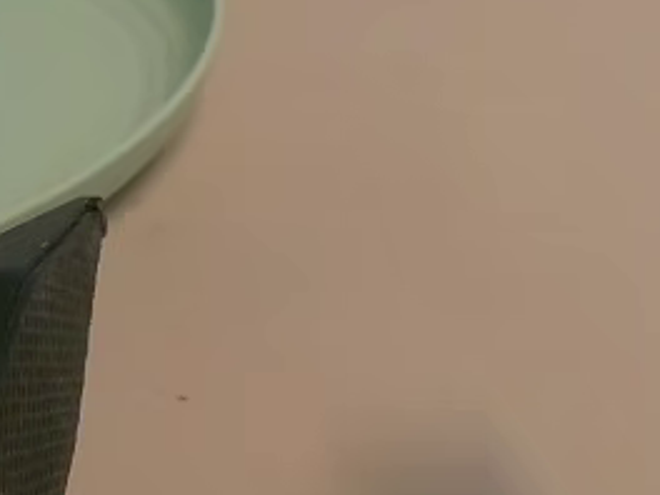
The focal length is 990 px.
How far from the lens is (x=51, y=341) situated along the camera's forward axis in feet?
0.339

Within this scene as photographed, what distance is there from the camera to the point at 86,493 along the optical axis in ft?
0.574

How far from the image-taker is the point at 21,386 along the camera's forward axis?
94mm

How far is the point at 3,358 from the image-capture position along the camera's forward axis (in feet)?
0.297
